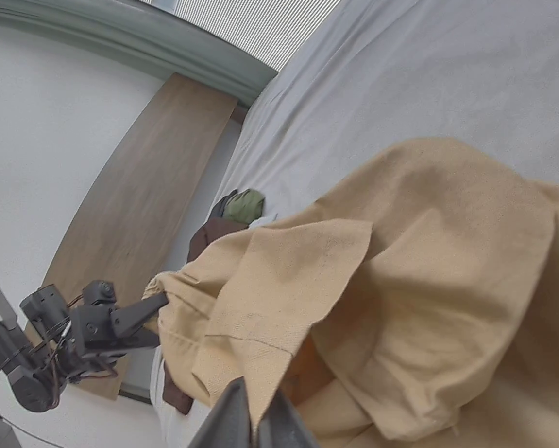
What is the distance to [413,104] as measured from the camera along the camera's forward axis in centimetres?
23.6

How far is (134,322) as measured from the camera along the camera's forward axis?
0.672 feet

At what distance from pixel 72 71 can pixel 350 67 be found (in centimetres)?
143.1

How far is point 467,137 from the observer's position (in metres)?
0.17

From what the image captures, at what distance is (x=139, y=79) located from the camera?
116.2 cm

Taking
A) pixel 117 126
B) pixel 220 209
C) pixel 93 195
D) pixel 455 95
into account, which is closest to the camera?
pixel 455 95

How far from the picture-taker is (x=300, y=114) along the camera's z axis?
52.5 centimetres

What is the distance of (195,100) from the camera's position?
1.20 m

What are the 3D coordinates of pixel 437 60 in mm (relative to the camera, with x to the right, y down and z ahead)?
(171, -174, 223)

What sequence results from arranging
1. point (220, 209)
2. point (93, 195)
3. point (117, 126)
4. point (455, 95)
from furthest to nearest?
point (117, 126) > point (93, 195) > point (220, 209) > point (455, 95)

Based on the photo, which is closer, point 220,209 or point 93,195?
point 220,209

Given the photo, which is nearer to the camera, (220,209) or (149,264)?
(220,209)

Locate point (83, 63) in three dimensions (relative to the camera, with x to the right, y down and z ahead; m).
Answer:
(-1.036, -0.912, 1.008)

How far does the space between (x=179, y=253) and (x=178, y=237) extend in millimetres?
67

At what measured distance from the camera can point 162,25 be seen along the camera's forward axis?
0.94 m

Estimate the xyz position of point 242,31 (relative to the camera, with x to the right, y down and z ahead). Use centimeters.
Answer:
(-15.8, -93.9, 106.4)

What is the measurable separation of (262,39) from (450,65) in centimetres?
117.4

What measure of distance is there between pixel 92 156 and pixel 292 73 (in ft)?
2.93

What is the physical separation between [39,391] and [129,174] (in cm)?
90.5

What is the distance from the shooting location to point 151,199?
930 millimetres

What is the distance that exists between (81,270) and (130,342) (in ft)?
2.45

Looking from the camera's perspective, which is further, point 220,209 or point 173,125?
point 173,125

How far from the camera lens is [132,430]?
622 millimetres
